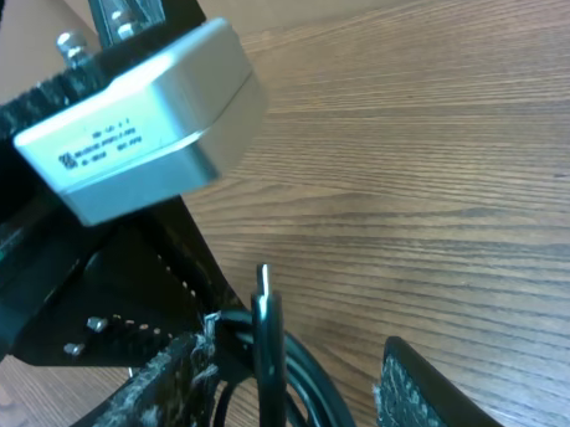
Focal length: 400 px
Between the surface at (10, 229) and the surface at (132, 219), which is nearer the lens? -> surface at (10, 229)
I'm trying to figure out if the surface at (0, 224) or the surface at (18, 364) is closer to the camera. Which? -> surface at (0, 224)
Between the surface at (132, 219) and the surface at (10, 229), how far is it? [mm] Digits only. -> 32
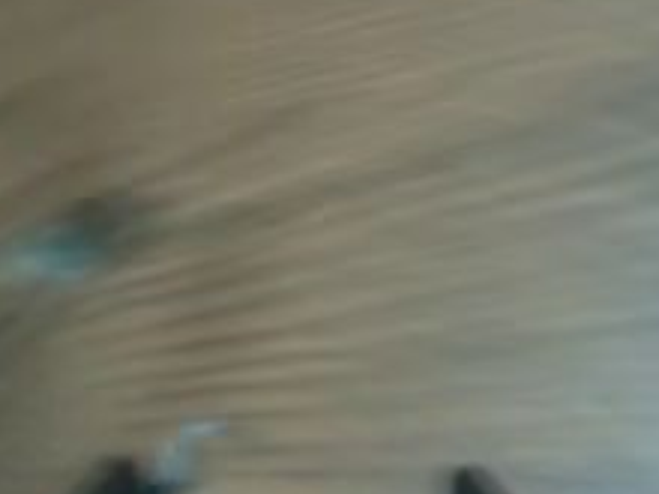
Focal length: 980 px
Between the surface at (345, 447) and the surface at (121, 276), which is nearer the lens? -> surface at (345, 447)
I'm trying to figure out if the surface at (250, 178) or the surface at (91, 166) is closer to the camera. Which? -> surface at (250, 178)
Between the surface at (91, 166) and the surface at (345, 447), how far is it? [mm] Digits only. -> 151
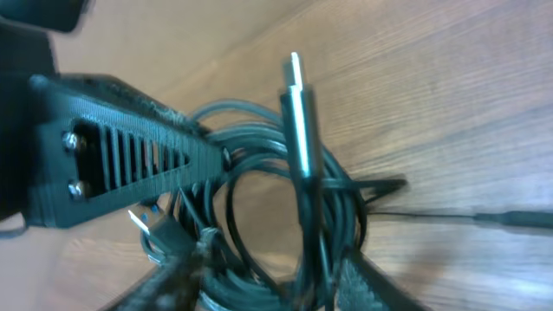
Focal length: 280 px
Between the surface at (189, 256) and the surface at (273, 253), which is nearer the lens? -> surface at (189, 256)
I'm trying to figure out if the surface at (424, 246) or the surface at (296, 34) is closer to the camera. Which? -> surface at (424, 246)
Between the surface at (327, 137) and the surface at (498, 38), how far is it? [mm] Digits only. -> 166
